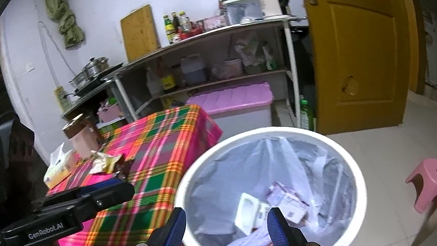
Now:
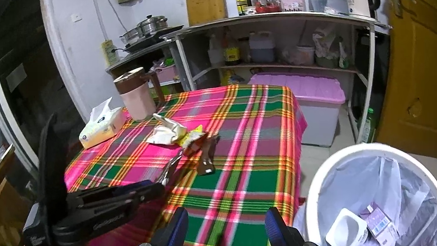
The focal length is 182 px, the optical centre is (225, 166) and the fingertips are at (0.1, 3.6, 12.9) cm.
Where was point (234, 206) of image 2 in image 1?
[135, 203]
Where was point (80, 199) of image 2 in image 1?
[42, 203]
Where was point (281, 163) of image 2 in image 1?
[169, 167]
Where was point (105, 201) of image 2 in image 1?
[50, 207]
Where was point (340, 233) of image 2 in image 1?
[246, 215]
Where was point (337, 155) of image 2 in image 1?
[213, 148]
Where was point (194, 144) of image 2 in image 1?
[117, 168]
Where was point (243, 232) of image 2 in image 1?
[138, 219]
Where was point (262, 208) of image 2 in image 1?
[151, 200]
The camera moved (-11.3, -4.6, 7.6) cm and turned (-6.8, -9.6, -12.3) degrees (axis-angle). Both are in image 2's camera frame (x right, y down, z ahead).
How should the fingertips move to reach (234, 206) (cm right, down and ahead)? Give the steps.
In image 1: (135, 203)
Lens distortion: too large to triangulate
Depth by eye: about 20.6 cm
Right of the camera = (x - centre x) * depth / focal length = (234 - 225) * 20.6 / 182 = 1.0 cm
Down from the camera = (y - centre y) * depth / focal length = (206 - 166) * 20.6 / 182 = 4.5 cm
Offset = (right, down, depth) - fingertips = (1.0, 4.5, 20.6) - (0.1, 3.6, 12.9) = (0.9, 0.9, 7.7) cm
Would the fingertips close on that exact spot? no
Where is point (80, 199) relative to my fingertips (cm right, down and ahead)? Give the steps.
In image 1: (42, 203)
Lens distortion: too large to triangulate
Depth by eye: about 15.7 cm
Right of the camera: about -16.5 cm
Down from the camera: about 3.8 cm
Offset = (right, down, depth) - fingertips = (-16.5, 3.8, 15.7) - (0.1, 3.6, 12.9) = (-16.6, 0.2, 2.8) cm
Would the fingertips close on that exact spot? no
